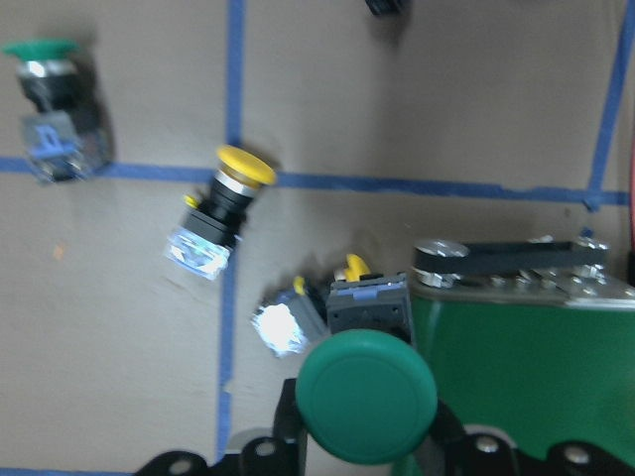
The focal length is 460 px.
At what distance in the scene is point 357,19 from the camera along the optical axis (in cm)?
27.5

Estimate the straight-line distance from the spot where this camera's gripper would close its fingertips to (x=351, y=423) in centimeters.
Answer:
3.6

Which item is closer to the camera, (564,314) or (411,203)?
(564,314)

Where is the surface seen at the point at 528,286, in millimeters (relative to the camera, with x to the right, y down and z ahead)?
(115, 26, 255)

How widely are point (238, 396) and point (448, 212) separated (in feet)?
0.655

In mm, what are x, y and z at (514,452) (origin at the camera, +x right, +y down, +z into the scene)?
(47, 52, 111)

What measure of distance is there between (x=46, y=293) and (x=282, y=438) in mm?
263

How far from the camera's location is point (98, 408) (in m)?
0.336

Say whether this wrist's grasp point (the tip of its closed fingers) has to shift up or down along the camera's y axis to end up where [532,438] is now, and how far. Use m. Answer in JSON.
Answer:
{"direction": "down", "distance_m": 0.059}

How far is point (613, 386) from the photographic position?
261 millimetres

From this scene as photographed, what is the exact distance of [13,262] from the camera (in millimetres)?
306

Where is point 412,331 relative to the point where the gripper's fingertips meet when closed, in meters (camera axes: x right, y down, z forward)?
(0.021, -0.024, 0.009)

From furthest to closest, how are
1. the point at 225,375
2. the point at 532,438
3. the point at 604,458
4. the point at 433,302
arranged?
the point at 225,375 → the point at 532,438 → the point at 433,302 → the point at 604,458

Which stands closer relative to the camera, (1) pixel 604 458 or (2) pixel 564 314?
(1) pixel 604 458

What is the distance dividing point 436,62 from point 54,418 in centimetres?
36.4

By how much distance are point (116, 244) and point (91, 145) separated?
2.71 inches

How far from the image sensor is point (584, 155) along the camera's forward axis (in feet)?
0.983

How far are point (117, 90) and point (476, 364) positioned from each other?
26.7 cm

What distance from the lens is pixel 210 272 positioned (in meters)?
0.285

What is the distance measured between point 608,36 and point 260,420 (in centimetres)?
34.8

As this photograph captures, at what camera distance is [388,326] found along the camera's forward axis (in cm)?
15.8

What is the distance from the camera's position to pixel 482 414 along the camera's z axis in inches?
10.35

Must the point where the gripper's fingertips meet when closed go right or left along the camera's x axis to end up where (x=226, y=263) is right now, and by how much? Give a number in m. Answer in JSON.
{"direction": "left", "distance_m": 0.076}

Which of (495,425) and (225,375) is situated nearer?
(495,425)

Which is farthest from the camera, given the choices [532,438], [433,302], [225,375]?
[225,375]

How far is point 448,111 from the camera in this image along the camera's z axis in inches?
11.41

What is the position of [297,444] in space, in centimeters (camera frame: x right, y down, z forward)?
(-0.6, 5.3, 11.8)
